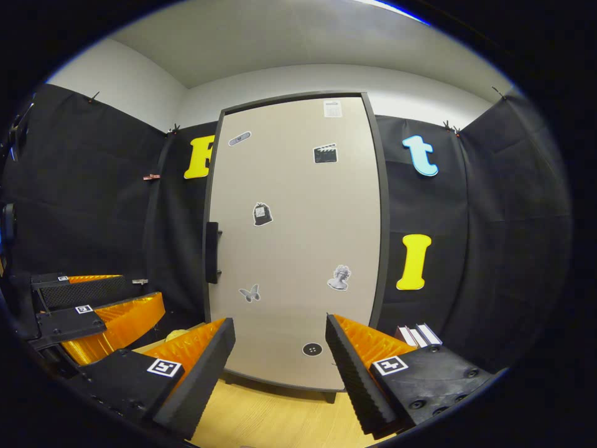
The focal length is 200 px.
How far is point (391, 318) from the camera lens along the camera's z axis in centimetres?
82.2

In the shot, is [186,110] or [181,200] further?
[186,110]

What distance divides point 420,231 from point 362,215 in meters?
0.662

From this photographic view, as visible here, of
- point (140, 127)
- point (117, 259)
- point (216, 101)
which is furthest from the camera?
point (216, 101)

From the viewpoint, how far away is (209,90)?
4.138 feet

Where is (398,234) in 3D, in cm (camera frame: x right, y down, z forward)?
(47.9, 5.5, 85.9)

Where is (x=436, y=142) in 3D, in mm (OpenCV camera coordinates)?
(803, -524, 847)

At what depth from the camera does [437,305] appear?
0.769m

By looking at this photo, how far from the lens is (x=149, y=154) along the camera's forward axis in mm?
916

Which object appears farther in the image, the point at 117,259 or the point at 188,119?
the point at 188,119

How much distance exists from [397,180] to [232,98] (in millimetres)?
1339

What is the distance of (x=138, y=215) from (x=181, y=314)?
0.675 metres

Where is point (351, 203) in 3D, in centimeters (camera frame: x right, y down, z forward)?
(10.5, -4.7, 38.2)

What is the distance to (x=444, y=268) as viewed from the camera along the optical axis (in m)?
0.788

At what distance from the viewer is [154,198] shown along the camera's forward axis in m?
0.929

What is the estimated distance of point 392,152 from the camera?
0.891 meters

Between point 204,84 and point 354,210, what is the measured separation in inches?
78.83

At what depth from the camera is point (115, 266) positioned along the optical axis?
0.634 metres

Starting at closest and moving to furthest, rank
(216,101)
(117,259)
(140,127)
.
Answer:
(117,259) < (140,127) < (216,101)

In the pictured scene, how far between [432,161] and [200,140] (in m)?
1.358

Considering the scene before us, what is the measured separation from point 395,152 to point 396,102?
1.616 feet

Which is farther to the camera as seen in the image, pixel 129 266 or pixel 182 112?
pixel 182 112

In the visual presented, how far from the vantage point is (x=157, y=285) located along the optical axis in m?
0.853
